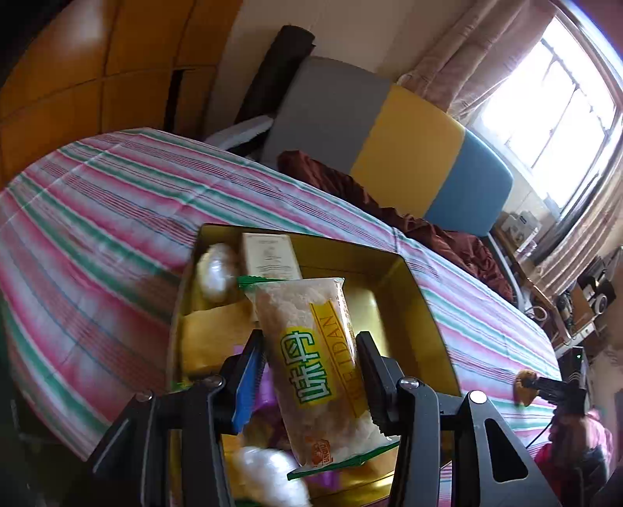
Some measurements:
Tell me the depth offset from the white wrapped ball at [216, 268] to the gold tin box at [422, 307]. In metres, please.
0.063

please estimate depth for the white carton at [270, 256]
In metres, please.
0.241

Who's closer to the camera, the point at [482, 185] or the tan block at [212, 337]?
tan block at [212, 337]

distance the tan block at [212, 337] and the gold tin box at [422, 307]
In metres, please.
0.247

